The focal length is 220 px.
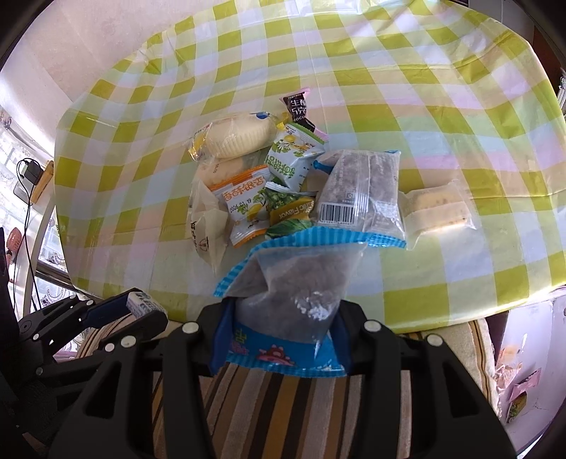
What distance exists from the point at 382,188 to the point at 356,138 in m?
0.10

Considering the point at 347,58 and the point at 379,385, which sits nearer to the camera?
the point at 379,385

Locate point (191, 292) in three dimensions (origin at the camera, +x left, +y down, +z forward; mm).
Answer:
(85, 57, 188)

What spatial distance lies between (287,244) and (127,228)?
0.27 metres

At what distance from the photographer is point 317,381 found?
0.371 ft

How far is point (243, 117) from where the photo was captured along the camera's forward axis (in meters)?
0.18

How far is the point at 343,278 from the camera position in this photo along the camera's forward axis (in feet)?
0.29

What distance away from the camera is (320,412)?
94 millimetres

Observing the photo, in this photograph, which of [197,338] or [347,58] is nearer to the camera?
[197,338]

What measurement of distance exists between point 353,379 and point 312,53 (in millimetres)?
469

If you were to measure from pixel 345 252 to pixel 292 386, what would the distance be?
0.305 ft

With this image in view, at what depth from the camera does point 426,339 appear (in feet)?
0.20

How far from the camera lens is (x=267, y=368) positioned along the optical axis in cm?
9.6

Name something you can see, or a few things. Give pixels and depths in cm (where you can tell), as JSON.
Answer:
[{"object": "blue-edged clear bag", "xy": [293, 300]}, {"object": "barcoded bag", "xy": [360, 197], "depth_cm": 14.3}]

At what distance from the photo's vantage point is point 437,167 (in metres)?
0.17

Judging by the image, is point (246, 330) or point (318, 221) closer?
point (246, 330)

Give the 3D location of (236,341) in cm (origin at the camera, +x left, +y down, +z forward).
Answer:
(2.3, 5.3, 9.6)

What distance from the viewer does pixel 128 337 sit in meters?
0.06
